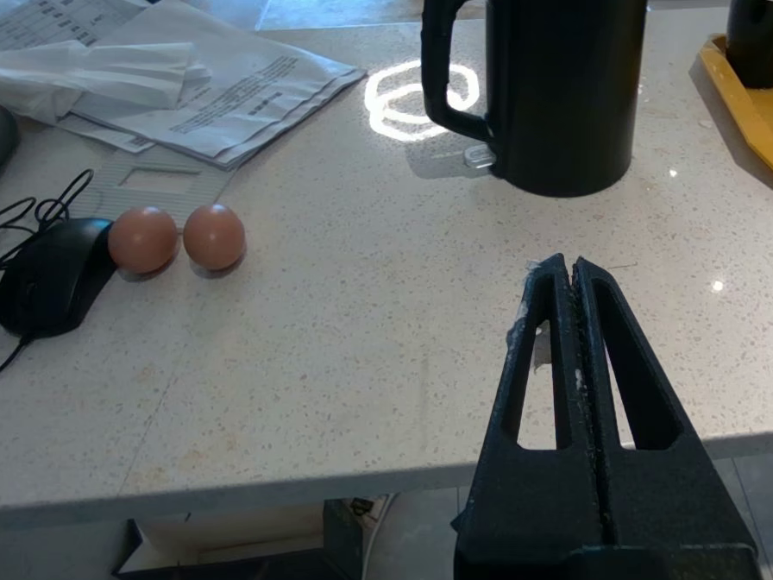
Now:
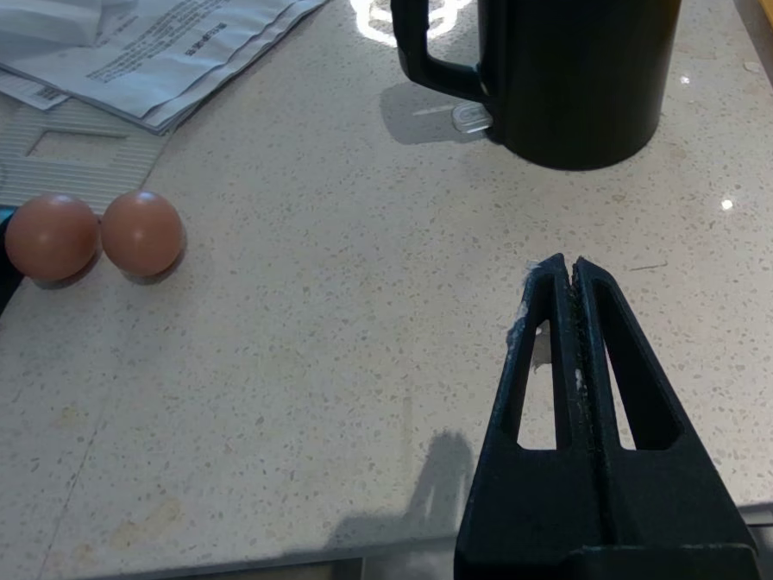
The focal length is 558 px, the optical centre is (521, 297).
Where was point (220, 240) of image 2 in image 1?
[273, 246]
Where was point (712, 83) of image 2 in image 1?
[673, 135]
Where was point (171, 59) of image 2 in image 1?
[237, 117]
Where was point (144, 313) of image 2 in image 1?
[210, 299]
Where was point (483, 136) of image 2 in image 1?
[488, 172]
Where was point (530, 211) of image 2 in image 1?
[526, 226]
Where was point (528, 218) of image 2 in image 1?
[524, 231]
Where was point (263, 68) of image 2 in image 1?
[310, 124]
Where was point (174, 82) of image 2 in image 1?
[240, 133]
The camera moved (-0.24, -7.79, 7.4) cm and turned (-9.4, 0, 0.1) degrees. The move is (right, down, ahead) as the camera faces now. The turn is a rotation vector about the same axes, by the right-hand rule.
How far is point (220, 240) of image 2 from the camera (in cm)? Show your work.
Match in image 1: (273, 246)
Lens distortion: small
Corrected for the turn = (273, 246) rotated by (9.4, 0, -0.1) degrees = (266, 152)
Disparity in y = 152 - 240 = -88 px
Pixels from centre = 152 - 297 = -145 px
Depth = (focal length * move down - pixels from centre * move ahead) / disparity = (558 * (-7.79) - (-145) * 7.4) / (-88) = (-4346.82 - (-1073)) / (-88) = -3273.82 / (-88) = 37.2 cm
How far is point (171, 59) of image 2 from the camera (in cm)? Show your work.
Match in image 1: (237, 117)
Lens distortion: small
Corrected for the turn = (237, 117) rotated by (9.4, 0, -0.1) degrees = (216, 10)
Disparity in y = 10 - 59 = -49 px
Pixels from centre = 10 - 297 = -287 px
Depth = (focal length * move down - pixels from centre * move ahead) / disparity = (558 * (-7.79) - (-287) * 7.4) / (-49) = (-4346.82 - (-2123.8)) / (-49) = -2223.02 / (-49) = 45.4 cm
